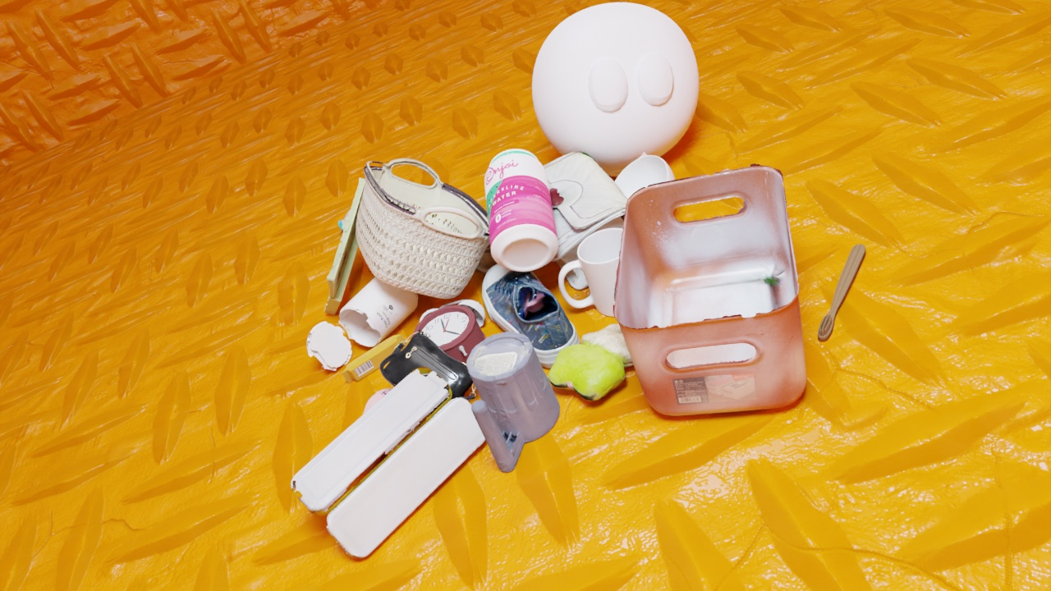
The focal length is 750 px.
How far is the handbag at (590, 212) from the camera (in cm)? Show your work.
Opposite edges: (569, 152), (586, 287)
Physical size: about 19.7 cm
Size in the image = sqrt((586 - 569)^2 + (287 - 152)^2) = 136 px
Distance from the camera = focal length * physical size / size in the image = 750 * 19.7 / 136 = 108.6 cm
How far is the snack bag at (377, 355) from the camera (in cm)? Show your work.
Opposite edges: (343, 375), (404, 338)
Physical size: about 10.0 cm
Size in the image = sqrt((404 - 343)^2 + (375 - 338)^2) = 71 px
Distance from the camera = focal length * physical size / size in the image = 750 * 10.0 / 71 = 105.6 cm
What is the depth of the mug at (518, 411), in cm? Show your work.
Opposite edges: (485, 338), (533, 440)
Physical size: about 12.8 cm
Size in the image = sqrt((533 - 485)^2 + (440 - 338)^2) = 113 px
Distance from the camera = focal length * physical size / size in the image = 750 * 12.8 / 113 = 85.0 cm
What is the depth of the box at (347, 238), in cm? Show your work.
Opposite edges: (361, 177), (331, 315)
Physical size: about 22.2 cm
Size in the image = sqrt((361 - 331)^2 + (315 - 177)^2) = 141 px
Distance from the camera = focal length * physical size / size in the image = 750 * 22.2 / 141 = 118.1 cm
